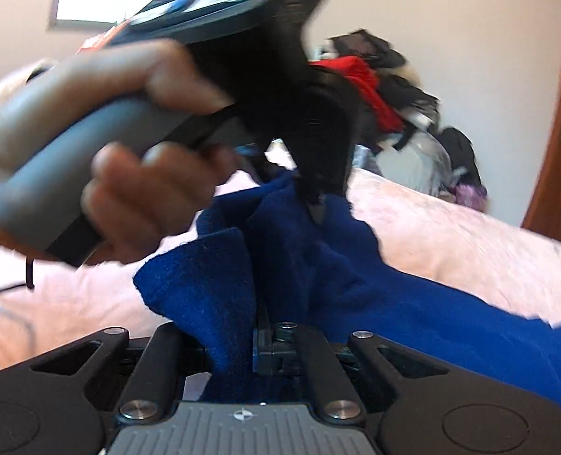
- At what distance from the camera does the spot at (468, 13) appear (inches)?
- 68.6 in
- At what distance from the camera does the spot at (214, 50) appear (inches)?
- 5.0 in
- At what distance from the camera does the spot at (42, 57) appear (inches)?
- 62.4 in
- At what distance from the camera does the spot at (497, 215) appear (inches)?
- 79.7 in
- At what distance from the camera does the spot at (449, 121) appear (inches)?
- 80.3 in
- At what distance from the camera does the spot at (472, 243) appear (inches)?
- 19.7 in
